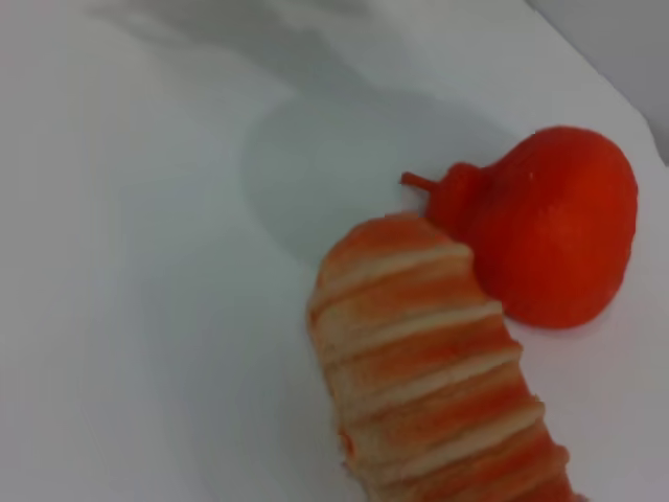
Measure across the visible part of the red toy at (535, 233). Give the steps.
True size ≈ 6.9 cm
Edge pixels: (509, 152), (565, 328)
Apparent size = sqrt((565 - 509)^2 + (328 - 152)^2) = 185 px
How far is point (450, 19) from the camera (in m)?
0.39
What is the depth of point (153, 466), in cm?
17.7
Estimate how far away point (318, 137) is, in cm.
28.7
